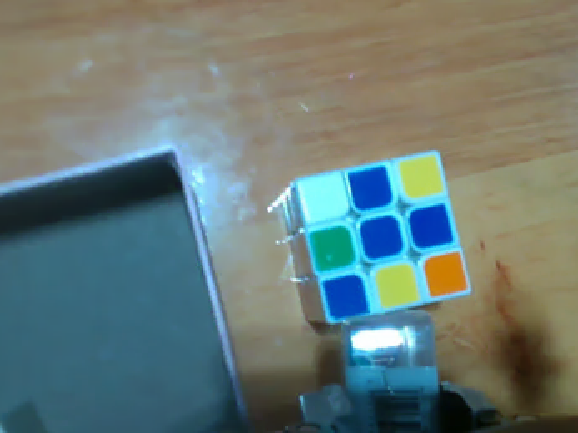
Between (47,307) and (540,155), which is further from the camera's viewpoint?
(540,155)

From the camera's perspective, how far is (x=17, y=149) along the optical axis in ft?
1.049

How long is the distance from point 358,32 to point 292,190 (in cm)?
9.8

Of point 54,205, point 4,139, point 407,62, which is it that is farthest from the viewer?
point 407,62

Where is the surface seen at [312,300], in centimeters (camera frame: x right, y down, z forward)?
(0.9, 3.3, 29.5)

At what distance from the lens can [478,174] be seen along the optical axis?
0.342 meters

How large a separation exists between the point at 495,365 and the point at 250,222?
12.5 centimetres

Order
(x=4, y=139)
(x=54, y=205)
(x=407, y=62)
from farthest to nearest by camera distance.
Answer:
(x=407, y=62) → (x=4, y=139) → (x=54, y=205)

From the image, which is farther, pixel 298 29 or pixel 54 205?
pixel 298 29

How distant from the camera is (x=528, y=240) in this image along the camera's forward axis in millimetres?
341

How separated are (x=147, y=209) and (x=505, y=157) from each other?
161mm

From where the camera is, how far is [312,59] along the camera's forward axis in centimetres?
33.8

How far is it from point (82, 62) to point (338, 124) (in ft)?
0.378

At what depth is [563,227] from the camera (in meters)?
0.344

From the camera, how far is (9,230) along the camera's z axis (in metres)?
0.310

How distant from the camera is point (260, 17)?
1.106 feet

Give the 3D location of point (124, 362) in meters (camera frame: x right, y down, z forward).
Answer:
(-0.070, 0.061, 0.314)

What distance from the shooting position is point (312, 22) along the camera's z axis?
340 mm

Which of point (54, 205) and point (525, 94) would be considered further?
point (525, 94)

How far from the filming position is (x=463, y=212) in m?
0.339

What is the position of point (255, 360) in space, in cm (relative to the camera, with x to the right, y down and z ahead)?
(-1.4, 6.2, 32.2)

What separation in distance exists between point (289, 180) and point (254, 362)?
8.0cm

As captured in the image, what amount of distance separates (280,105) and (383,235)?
0.090 metres
